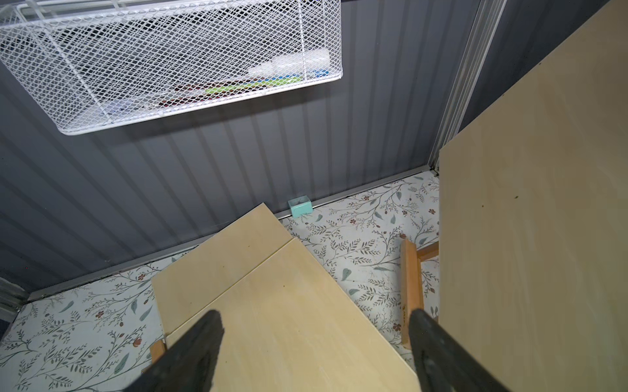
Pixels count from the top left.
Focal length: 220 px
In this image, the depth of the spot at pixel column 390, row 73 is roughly 50.1 cm.
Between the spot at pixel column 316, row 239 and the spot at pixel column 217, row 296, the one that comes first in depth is the spot at pixel column 217, row 296.
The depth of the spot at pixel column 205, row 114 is 43.0 cm.
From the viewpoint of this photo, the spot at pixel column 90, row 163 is 41.8 cm away.
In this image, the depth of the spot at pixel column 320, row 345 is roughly 35.7 cm.
